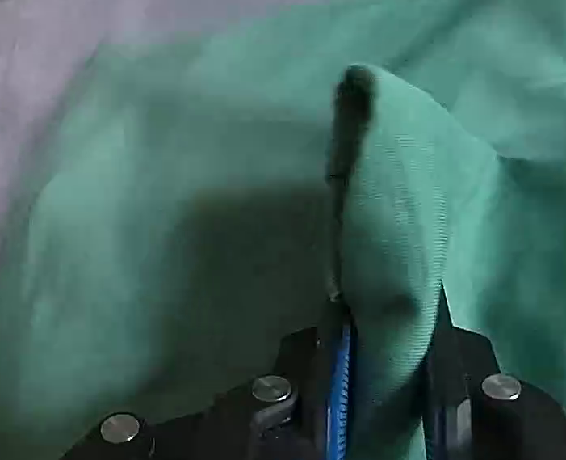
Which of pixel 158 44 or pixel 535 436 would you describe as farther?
pixel 158 44

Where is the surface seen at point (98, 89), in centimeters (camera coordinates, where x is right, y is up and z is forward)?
(-10.3, 7.2, 25.0)

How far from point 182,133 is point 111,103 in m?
0.052

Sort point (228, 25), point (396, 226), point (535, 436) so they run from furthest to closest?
point (228, 25)
point (396, 226)
point (535, 436)

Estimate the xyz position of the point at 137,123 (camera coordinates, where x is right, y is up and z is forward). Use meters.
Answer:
(-0.073, 0.050, 0.234)

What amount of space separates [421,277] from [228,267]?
111 mm

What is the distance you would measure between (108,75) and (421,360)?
0.754 ft

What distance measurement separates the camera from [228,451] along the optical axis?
0.227ft

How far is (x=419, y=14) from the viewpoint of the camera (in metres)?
0.215

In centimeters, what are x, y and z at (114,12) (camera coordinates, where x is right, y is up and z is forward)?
(-11.0, 12.8, 27.5)

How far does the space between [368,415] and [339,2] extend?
206 millimetres

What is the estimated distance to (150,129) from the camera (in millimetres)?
230

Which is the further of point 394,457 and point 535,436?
point 394,457

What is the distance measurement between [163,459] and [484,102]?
17.4 centimetres

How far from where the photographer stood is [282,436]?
0.254 feet

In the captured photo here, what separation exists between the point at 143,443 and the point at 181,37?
0.227 metres

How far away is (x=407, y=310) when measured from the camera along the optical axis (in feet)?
0.300

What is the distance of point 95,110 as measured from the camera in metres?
0.244

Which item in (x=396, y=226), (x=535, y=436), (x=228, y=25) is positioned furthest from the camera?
(x=228, y=25)

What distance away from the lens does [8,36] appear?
29.5 centimetres

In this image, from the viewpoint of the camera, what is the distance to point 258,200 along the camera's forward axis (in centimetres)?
19.9

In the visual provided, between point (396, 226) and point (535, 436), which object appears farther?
point (396, 226)

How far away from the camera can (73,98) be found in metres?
0.254
